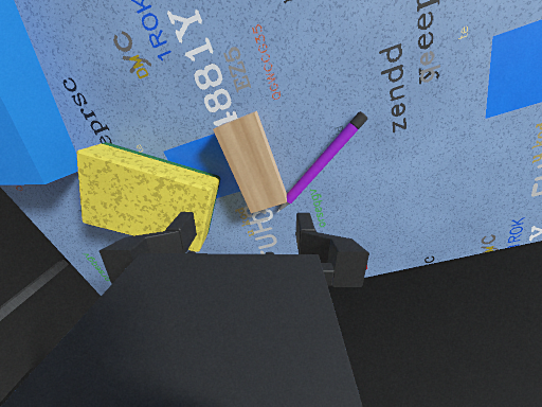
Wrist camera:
<question>Which is the more faraway one, the sponge @ (142,192) or the spot at (21,273)? Tell me briefly.</question>
<answer>Farther: the spot at (21,273)</answer>
<question>How far is the pen @ (325,158) away from the block @ (252,161)? Tell me briefly.</question>
<answer>Close to 2.6 inches.</answer>
<question>Guess how far the block @ (252,161) is from the lens. Tell me briefly.</question>
<answer>7.5 inches, roughly.</answer>
<question>Tell me the distance between the sponge @ (142,192) and the spot at (348,73). Tell me briefly.</question>
<answer>It comes to 7.8 inches.</answer>
<question>Is the camera more than 8 inches away from the spot at (485,346)?</question>
<answer>Yes</answer>
<question>Say how far the spot at (126,58) is from the spot at (372,34). Tell me briefly.</question>
<answer>roughly 7.6 inches</answer>
